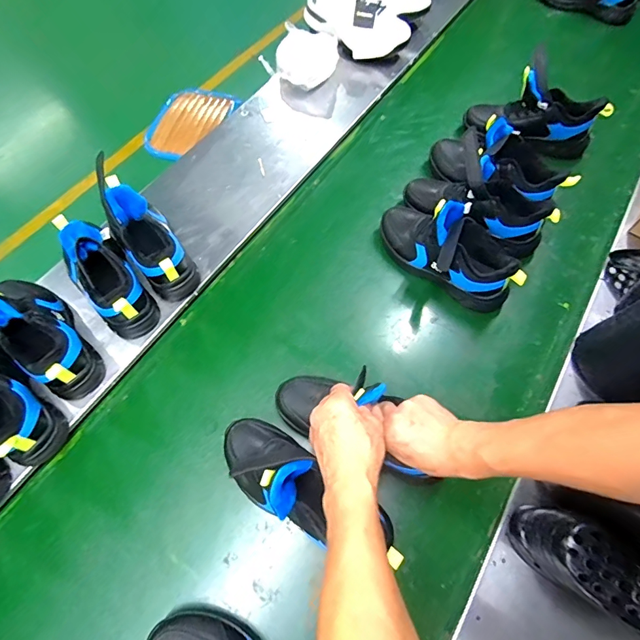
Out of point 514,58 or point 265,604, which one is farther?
point 514,58

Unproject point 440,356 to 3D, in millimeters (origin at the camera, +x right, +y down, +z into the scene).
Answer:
(200, 61, 669)

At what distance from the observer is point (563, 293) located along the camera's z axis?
725 millimetres

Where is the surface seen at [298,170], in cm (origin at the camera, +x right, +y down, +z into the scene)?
(-4.5, -31.6, 84.7)

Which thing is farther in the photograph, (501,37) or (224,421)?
(501,37)

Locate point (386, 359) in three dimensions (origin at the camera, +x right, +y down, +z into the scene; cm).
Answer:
(11.1, 6.6, 66.9)

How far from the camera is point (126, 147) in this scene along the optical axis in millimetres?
2074

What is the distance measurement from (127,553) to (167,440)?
149 millimetres

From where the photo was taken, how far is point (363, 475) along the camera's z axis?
378mm

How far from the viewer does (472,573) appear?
523mm

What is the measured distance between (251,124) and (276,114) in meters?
0.060

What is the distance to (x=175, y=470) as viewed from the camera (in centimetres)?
58.4

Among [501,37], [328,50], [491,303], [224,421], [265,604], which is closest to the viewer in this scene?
[265,604]

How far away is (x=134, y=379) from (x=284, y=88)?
761 millimetres

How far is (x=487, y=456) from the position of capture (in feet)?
1.319

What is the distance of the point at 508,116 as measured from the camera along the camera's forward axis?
88.0 cm

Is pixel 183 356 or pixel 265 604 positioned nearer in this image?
pixel 265 604

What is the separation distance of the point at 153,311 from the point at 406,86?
817mm

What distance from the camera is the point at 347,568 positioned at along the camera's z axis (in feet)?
1.003

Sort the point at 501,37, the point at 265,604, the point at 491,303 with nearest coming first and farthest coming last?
1. the point at 265,604
2. the point at 491,303
3. the point at 501,37

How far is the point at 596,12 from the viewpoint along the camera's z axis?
1.156 meters

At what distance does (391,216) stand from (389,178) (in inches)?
5.39

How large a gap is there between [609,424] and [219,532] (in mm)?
482
